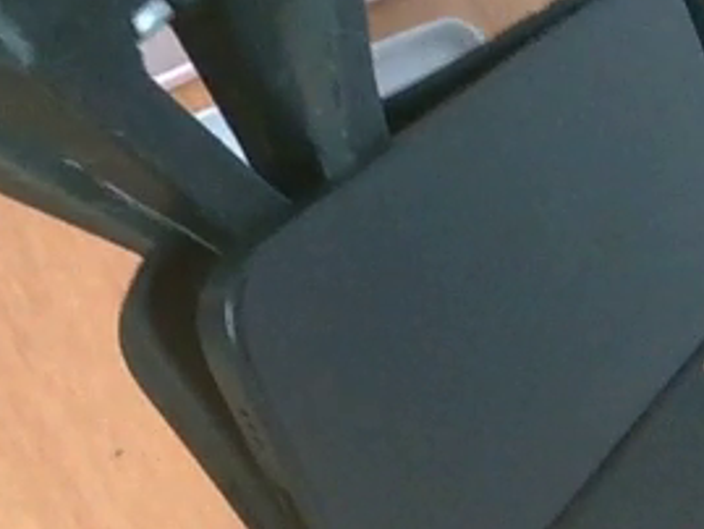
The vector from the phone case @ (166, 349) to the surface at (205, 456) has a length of 0.018 m.
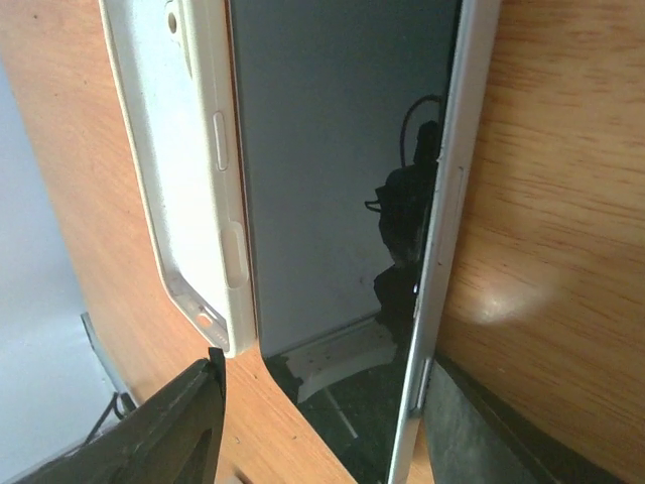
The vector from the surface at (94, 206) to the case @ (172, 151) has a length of 0.221 m.
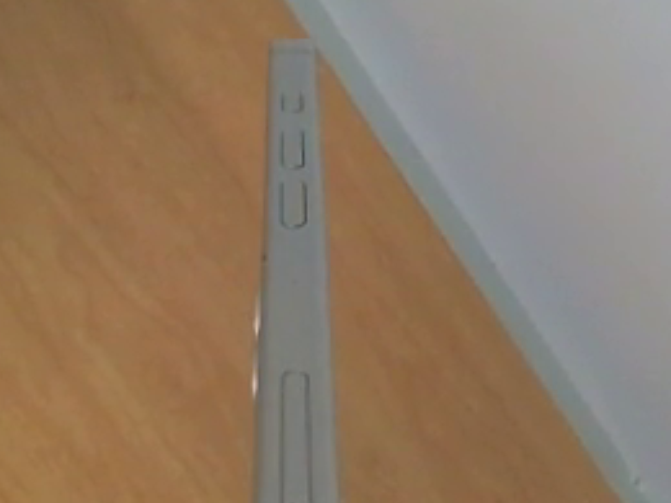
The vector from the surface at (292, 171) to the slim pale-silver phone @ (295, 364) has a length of 0.039 m.
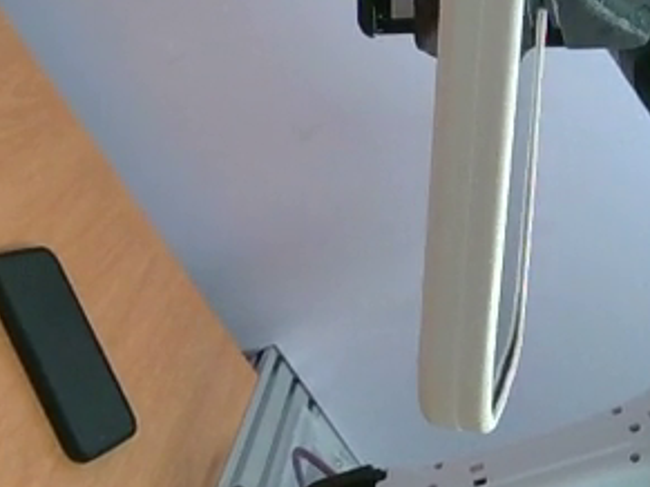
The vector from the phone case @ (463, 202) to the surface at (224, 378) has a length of 0.654 m.
